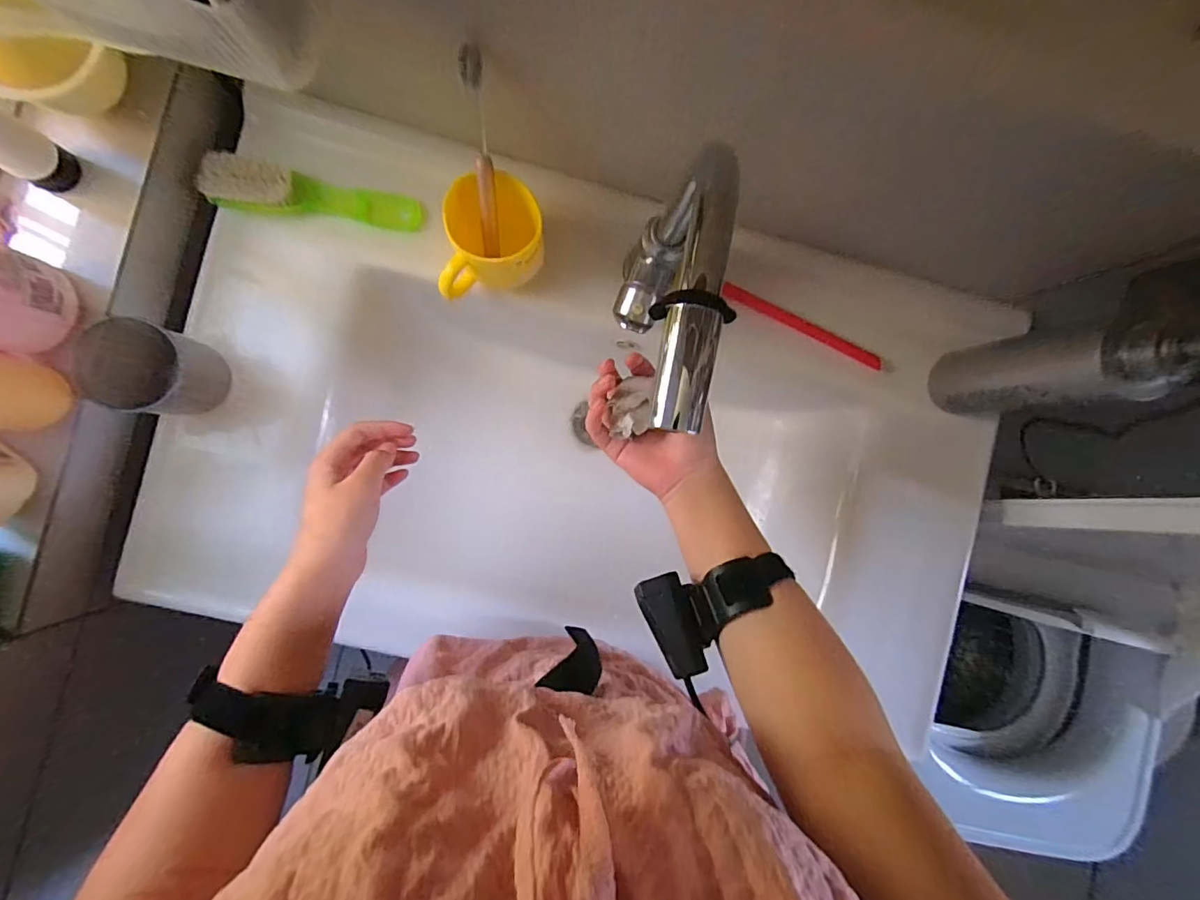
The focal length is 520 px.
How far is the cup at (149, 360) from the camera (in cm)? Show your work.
Edge pixels: (71, 352), (232, 382)
Physical size parallel to the image plane ≈ 14.0 cm
Size in the image = √((232 - 71)² + (382 - 352)²) = 164 px
Distance = focal length · physical size / size in the image = 520 · 14.0 / 164 = 44.4 cm
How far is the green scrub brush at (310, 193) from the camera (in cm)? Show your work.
Edge pixels: (197, 172), (422, 227)
Physical size parallel to the image plane ≈ 21.2 cm
Size in the image = √((422 - 197)² + (227 - 172)²) = 232 px
Distance = focal length · physical size / size in the image = 520 · 21.2 / 232 = 47.5 cm
